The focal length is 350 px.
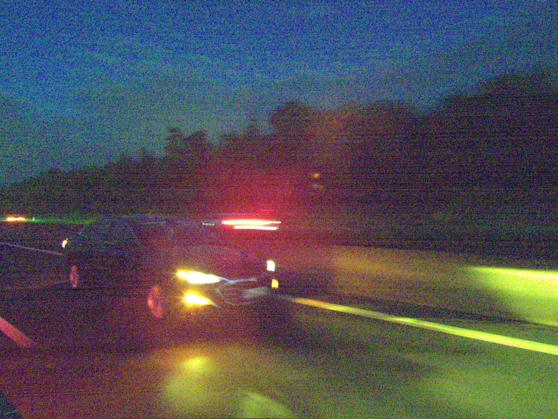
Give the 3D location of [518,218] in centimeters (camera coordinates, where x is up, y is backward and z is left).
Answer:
(-53, -2344, -1543)

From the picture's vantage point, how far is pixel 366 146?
2897 cm

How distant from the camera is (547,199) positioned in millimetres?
23893

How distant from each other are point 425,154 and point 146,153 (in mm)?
56037

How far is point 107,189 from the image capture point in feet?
197

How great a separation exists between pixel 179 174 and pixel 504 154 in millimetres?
41519

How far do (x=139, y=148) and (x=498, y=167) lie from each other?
62525mm

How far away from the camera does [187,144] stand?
60440 millimetres

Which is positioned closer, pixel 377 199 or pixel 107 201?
pixel 377 199

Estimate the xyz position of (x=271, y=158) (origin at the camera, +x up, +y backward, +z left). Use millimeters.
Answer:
(5314, -37234, 873)

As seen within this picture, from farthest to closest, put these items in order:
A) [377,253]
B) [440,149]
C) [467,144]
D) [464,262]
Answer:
[440,149] → [467,144] → [377,253] → [464,262]

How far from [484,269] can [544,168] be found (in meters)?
24.3

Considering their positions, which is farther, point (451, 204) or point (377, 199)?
point (377, 199)

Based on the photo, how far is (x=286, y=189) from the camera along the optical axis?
35056mm

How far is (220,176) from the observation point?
4217 centimetres

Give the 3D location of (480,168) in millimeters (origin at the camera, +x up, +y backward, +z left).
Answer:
(2861, -26071, -14508)

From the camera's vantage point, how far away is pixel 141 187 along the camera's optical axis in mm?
56593

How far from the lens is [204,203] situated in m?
43.5

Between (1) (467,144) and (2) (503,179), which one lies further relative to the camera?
(1) (467,144)

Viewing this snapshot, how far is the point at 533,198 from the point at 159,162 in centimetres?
5249

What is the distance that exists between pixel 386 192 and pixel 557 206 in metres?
11.3

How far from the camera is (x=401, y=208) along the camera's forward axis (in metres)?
29.0

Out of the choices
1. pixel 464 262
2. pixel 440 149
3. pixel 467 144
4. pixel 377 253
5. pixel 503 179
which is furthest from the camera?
pixel 440 149
